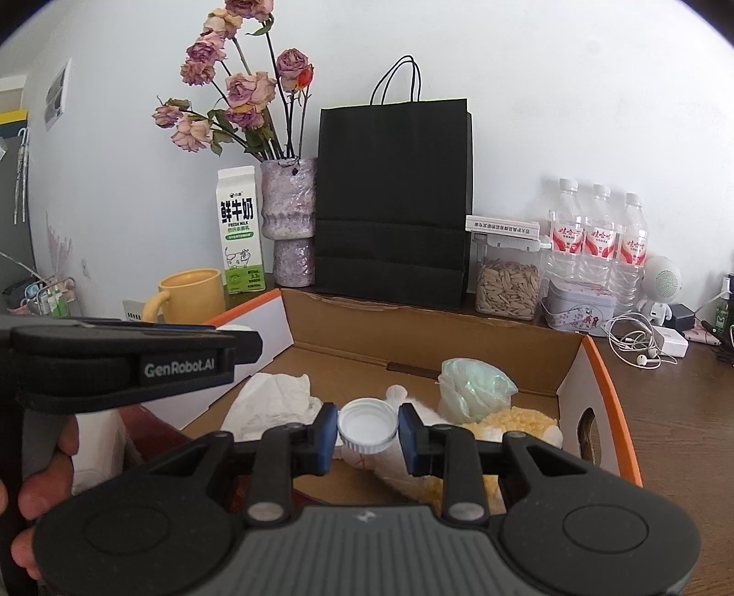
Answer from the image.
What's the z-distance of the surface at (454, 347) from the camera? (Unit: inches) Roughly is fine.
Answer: Roughly 13 in from the viewpoint.
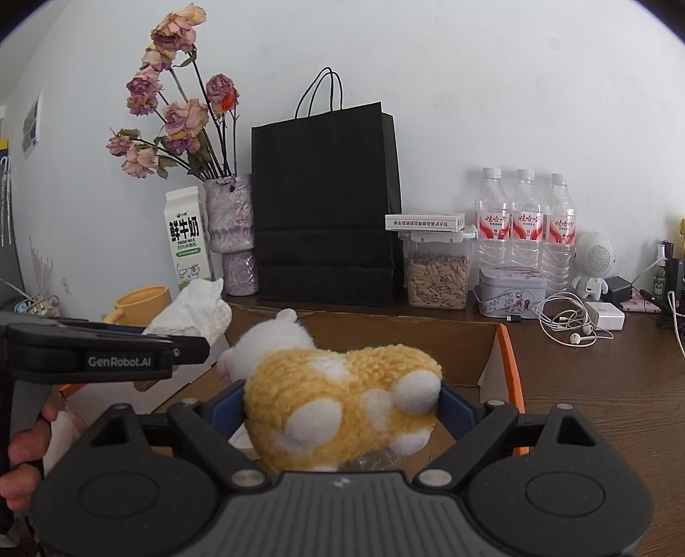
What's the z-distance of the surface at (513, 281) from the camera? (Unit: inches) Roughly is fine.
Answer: Roughly 16 in from the viewpoint.
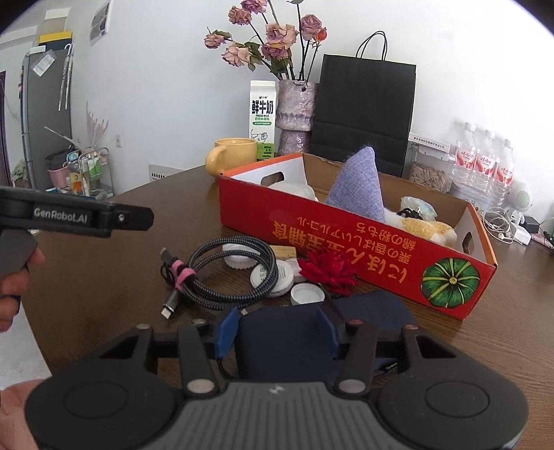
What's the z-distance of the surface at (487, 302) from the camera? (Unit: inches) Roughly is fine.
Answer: Roughly 9 in from the viewpoint.
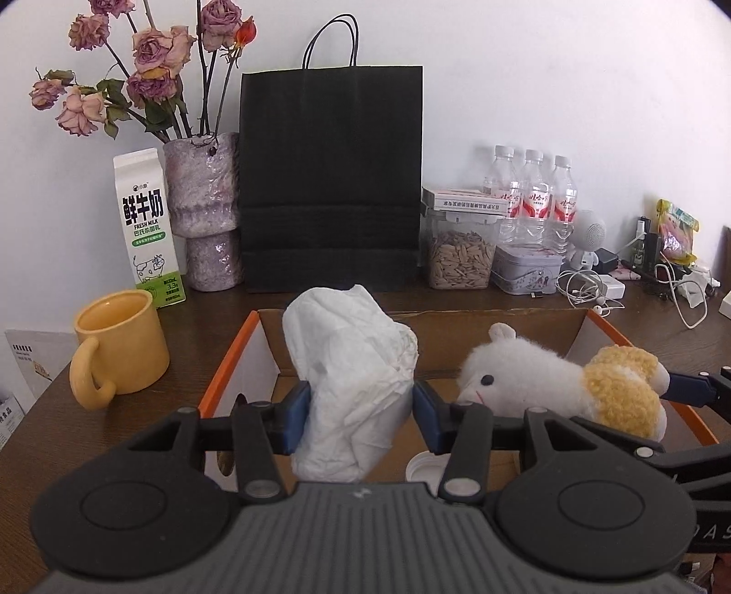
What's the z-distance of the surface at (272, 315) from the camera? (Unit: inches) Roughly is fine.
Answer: Roughly 11 in from the viewpoint.
